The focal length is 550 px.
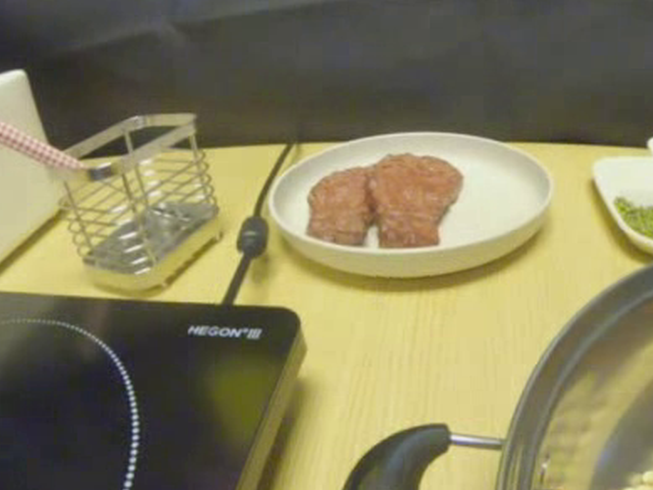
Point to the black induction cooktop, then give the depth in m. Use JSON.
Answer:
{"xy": [10, 455], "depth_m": 0.181}

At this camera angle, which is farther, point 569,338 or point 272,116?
point 272,116

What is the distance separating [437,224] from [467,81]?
21.3cm

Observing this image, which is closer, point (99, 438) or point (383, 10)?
point (99, 438)

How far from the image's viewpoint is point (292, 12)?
0.508 metres

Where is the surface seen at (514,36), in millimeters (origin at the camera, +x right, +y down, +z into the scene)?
(171, -233, 460)

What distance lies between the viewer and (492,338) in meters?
0.283

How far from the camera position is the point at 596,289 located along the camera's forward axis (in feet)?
0.998

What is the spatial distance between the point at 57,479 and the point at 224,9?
1.702 ft

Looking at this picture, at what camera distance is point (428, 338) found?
11.49 inches

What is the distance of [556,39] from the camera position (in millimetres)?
445

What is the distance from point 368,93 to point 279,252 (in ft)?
0.807

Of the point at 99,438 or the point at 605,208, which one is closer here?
the point at 99,438

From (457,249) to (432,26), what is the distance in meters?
0.299

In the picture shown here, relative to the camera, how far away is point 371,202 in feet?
1.323

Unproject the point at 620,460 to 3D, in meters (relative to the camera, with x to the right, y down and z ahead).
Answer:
(0.113, 0.097, 0.172)

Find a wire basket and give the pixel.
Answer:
(136, 195)

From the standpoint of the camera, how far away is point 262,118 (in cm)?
58.3

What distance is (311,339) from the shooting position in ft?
1.008
